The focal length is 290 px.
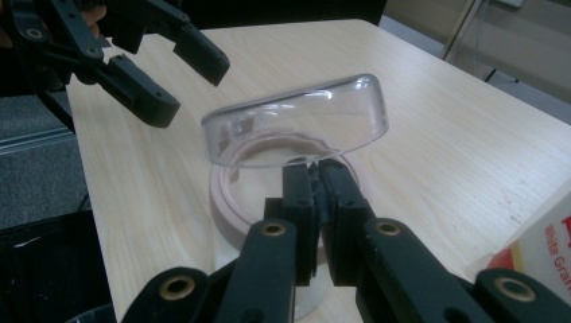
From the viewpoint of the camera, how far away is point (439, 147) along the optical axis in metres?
0.345

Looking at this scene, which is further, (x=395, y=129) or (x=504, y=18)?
(x=504, y=18)

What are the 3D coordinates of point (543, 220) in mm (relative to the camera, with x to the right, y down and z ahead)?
(139, 32, 156)

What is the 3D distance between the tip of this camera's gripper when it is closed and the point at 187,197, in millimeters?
161

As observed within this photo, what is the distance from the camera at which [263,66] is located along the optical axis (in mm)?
437

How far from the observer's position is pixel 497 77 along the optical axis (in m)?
2.092

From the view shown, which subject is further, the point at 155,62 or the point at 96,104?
the point at 155,62

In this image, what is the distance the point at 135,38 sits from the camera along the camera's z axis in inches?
8.78

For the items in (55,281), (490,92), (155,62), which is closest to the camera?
(55,281)

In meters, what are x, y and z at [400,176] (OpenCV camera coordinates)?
(0.118, 0.016, 0.297)

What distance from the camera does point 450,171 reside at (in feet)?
1.029

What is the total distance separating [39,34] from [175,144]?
15.5cm

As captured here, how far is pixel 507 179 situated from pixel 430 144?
0.085 m

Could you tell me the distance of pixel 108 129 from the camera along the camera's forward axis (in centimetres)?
29.1

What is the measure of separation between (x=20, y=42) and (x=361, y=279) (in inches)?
7.17

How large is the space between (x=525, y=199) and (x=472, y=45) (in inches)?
62.02

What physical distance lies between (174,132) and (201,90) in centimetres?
8.7

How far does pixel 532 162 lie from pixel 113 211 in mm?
449

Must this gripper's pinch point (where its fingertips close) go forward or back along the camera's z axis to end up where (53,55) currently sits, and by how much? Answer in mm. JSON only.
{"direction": "forward", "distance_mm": 32}

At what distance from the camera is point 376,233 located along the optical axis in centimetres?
6.8

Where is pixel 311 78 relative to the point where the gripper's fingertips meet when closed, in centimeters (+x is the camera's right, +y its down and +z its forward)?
(3.0, -12.8, 31.7)

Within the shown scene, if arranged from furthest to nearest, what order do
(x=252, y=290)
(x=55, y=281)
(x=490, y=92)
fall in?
(x=490, y=92), (x=55, y=281), (x=252, y=290)

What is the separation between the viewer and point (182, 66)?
0.404m

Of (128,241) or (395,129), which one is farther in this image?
(395,129)

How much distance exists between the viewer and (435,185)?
295mm

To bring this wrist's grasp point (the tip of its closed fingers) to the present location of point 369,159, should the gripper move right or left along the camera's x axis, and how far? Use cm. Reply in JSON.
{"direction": "right", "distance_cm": 8.1}

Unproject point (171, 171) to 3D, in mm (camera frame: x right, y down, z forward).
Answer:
(-102, 9, 263)
